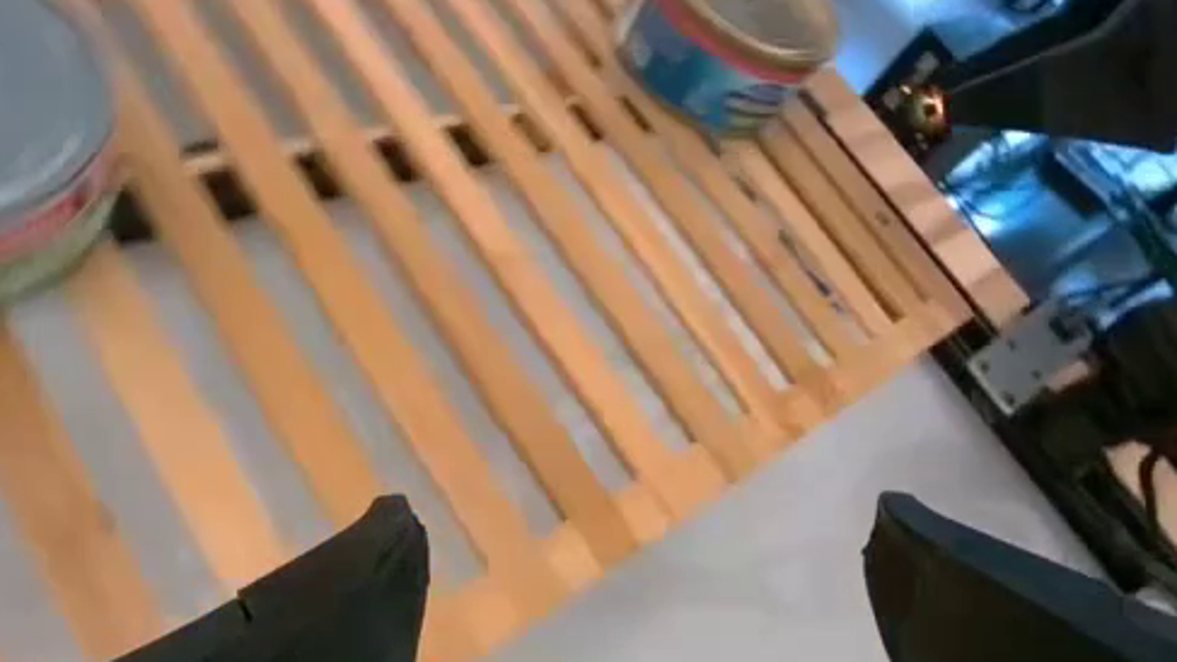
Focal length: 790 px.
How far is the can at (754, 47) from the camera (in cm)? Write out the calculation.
Physical span ≈ 8.7 cm
Endpoints: (617, 47), (835, 47)
Span in pixels = 835 - 617 = 218 px
Distance = focal length · physical span / span in pixels = 790 · 8.7 / 218 = 31.5 cm
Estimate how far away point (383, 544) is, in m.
0.09
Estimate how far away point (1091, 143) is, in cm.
28.4
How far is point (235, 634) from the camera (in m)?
0.07
